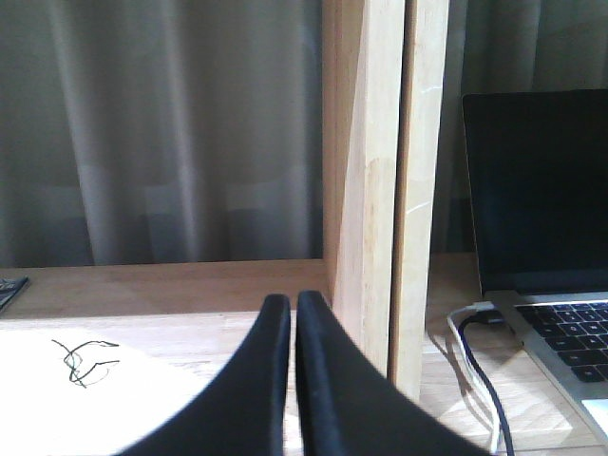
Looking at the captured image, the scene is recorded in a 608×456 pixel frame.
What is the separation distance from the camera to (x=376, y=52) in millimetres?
247

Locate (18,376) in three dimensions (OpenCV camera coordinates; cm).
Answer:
(-23.4, 14.4, 40.4)

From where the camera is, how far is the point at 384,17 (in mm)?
242

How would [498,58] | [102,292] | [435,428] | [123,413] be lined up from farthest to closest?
[498,58]
[102,292]
[123,413]
[435,428]

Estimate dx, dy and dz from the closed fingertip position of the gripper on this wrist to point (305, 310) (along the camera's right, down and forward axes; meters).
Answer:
(0.002, -0.007, -0.013)

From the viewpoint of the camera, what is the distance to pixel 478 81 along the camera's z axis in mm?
614

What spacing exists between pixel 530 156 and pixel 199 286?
394mm

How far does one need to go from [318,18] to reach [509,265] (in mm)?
359

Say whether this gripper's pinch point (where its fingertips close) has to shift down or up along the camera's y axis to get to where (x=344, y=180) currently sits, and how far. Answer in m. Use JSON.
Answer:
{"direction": "up", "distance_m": 0.052}

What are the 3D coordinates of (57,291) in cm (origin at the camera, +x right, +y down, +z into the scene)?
(-27.4, 9.6, 55.1)

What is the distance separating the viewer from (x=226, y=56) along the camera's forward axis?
59.0 cm

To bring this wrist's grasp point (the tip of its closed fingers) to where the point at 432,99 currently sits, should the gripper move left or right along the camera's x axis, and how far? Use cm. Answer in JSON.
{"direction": "right", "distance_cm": 7.6}

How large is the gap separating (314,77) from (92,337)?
39.2cm

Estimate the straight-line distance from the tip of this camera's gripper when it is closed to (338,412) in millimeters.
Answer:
52

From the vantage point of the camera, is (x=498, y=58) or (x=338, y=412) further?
(x=498, y=58)

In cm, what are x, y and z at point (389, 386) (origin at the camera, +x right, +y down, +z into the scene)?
(1.6, 2.9, 7.8)

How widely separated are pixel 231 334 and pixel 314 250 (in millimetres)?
239

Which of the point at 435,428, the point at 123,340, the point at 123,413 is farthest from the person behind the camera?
the point at 123,340

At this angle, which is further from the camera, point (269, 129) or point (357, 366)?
point (269, 129)

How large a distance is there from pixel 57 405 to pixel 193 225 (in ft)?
1.010

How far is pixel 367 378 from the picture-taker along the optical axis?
0.079m

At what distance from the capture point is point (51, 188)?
0.641 meters

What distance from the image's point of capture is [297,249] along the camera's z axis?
0.660 m

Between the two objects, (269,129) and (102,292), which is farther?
(269,129)

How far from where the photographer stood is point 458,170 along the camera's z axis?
601 mm

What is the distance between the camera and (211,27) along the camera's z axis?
0.577 meters

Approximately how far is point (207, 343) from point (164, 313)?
8.5 cm
